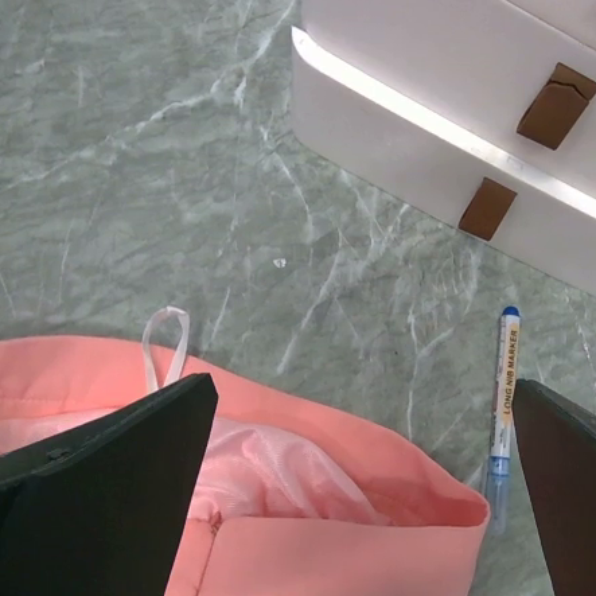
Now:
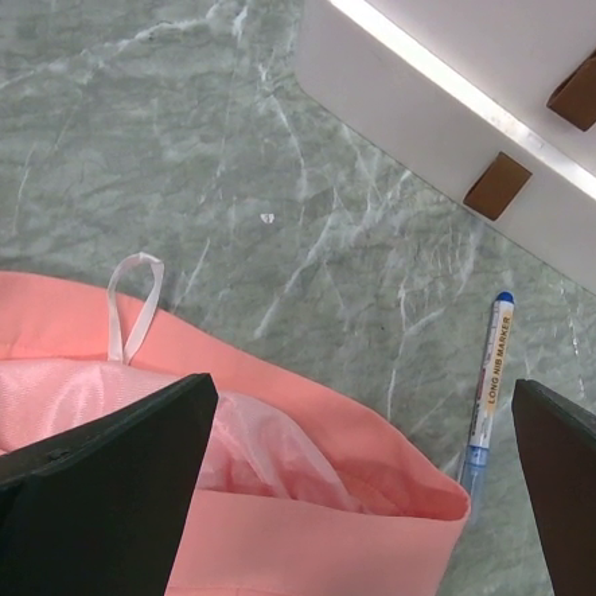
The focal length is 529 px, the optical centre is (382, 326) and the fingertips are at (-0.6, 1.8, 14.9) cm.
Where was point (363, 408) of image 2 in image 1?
[383, 429]
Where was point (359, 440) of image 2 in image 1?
[382, 459]
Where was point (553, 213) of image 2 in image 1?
[544, 227]
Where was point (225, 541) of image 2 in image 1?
[264, 563]
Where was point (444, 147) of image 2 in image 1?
[434, 179]
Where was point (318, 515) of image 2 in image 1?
[348, 532]
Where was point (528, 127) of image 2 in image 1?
[506, 152]
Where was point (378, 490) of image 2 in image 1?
[405, 506]
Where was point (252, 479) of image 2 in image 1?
[285, 504]
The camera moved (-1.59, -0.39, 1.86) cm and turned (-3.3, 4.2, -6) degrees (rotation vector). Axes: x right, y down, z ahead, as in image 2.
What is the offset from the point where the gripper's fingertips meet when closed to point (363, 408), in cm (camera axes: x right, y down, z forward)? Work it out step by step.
Same point in image 1: (383, 429)
Lens distortion: small
Corrected for the turn = (383, 429) rotated by (3.3, -4.2, 6) degrees = (335, 396)
Shift in x = 335 - 363 = -28 px
Pixels from centre = 335 - 382 = -47 px
Depth = (focal length · move right - pixels from centre · move ahead) / shift = (529 · (-1.59) - (-47) · 1.86) / (-28) = (-841.11 - (-87.42)) / (-28) = -753.69 / (-28) = 26.9 cm
Right of the camera = (x - centre x) · depth / focal length = (363 - 382) · 26.9 / 529 = -1.0 cm
Down from the camera = (y - centre y) · depth / focal length = (408 - 326) · 26.9 / 529 = 4.2 cm
Offset = (right, down, depth) - fingertips = (-1.0, 4.2, 26.9) - (-0.6, 1.8, 14.9) = (-0.4, 2.4, 12.0) cm
Between the fingers? no
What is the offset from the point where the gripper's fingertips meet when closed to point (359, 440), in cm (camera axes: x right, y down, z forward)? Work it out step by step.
Same point in image 1: (382, 459)
Lens distortion: small
Corrected for the turn = (382, 459) rotated by (3.3, -4.2, 6) degrees = (331, 425)
Shift in x = 331 - 359 = -28 px
Pixels from centre = 331 - 382 = -51 px
Depth = (focal length · move right - pixels from centre · move ahead) / shift = (529 · (-1.59) - (-51) · 1.86) / (-28) = (-841.11 - (-94.86)) / (-28) = -746.25 / (-28) = 26.7 cm
Right of the camera = (x - centre x) · depth / focal length = (359 - 382) · 26.7 / 529 = -1.2 cm
Down from the camera = (y - centre y) · depth / focal length = (440 - 326) · 26.7 / 529 = 5.8 cm
Offset = (right, down, depth) - fingertips = (-1.2, 5.8, 26.7) - (-0.6, 1.8, 14.9) = (-0.6, 4.0, 11.8) cm
Between the fingers? no
